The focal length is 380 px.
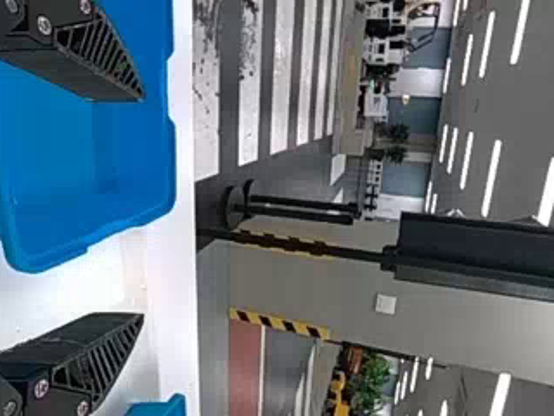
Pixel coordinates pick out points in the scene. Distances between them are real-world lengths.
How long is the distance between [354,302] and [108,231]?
240.7 centimetres

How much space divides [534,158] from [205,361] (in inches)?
167.26

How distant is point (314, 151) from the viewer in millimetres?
5325

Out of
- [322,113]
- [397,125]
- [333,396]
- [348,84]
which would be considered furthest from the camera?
[397,125]

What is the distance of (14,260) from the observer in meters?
0.306

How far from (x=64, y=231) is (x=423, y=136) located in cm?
1263.8

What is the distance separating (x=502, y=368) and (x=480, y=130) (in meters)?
5.613

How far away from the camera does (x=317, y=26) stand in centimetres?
453.6

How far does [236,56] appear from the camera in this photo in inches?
99.53

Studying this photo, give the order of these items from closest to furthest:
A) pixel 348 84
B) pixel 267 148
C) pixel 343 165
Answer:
pixel 267 148, pixel 348 84, pixel 343 165

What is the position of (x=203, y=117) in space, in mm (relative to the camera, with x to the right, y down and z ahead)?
(-435, -539, 2216)

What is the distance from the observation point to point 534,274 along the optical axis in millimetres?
1539

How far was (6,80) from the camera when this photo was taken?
347 millimetres

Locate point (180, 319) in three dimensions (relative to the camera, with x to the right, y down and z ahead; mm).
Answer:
(-184, 214, 718)

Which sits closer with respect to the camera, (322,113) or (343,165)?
(322,113)

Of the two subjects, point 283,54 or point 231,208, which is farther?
point 283,54

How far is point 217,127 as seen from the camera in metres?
2.412

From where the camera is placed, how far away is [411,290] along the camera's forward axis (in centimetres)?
246.7

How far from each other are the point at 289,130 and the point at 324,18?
73.87 inches

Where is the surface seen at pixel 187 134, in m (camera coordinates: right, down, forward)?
(-0.157, -0.130, 0.662)

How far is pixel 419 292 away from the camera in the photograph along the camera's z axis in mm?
2453

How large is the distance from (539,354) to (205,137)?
8.070 ft

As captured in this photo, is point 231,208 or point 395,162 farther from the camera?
point 395,162
